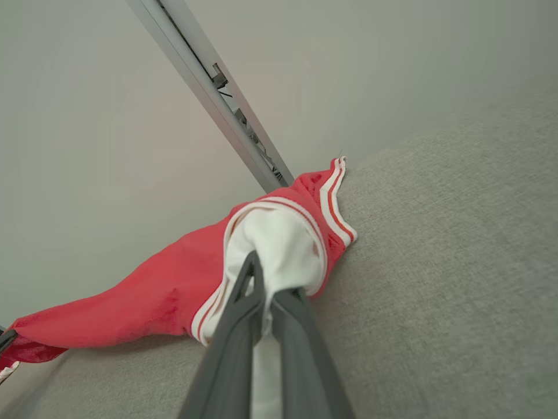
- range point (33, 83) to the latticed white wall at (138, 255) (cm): Not found.
- depth to point (203, 40) (cm): 44
- pale wall visible: Yes.
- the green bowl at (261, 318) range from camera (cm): Green bowl not visible.
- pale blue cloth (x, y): No pale blue cloth in this image.
